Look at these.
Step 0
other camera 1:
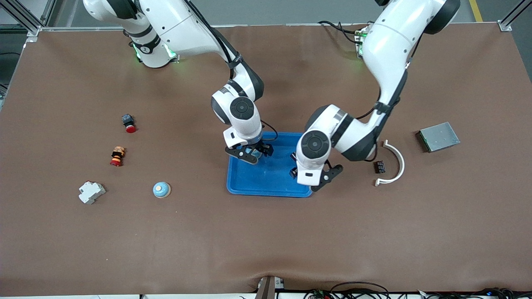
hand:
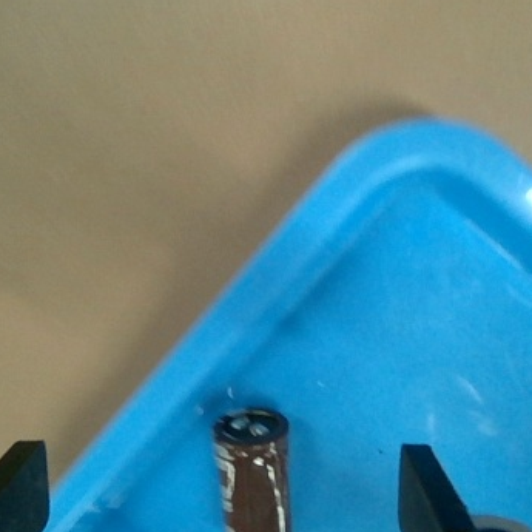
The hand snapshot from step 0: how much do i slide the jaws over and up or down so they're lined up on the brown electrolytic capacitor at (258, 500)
Shift 9 mm right and 33 mm down.
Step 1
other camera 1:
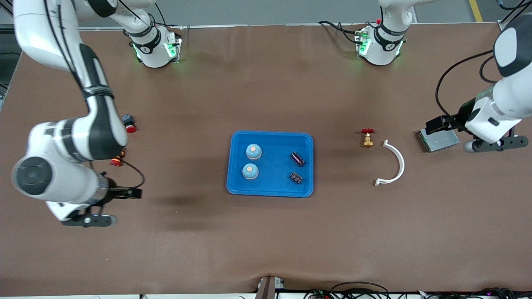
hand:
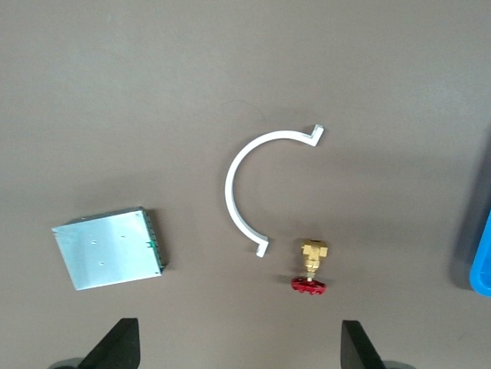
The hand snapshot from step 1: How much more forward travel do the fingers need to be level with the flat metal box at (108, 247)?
Looks like 309 mm.
